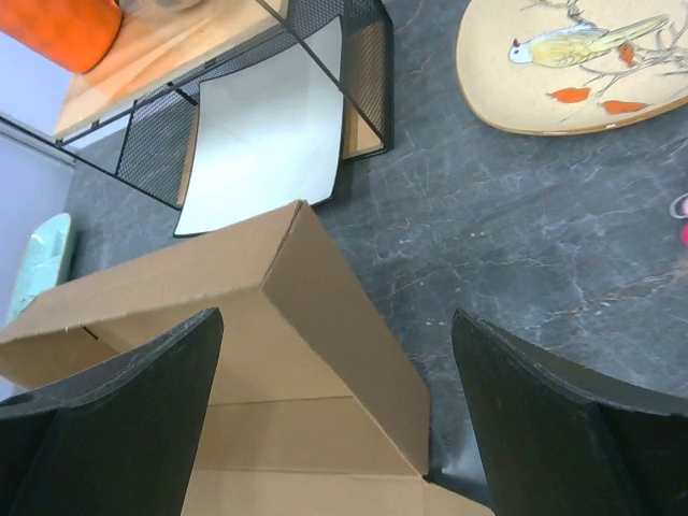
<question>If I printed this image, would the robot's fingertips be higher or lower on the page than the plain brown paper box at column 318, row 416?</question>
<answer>In the image, the robot's fingertips appear higher than the plain brown paper box at column 318, row 416.</answer>
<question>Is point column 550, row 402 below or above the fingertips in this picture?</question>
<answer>In the picture, point column 550, row 402 is below the fingertips.</answer>
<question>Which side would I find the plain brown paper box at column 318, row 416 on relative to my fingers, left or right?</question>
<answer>left</answer>
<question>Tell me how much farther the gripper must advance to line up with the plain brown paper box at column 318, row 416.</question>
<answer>1.7 in from the fingertips.</answer>
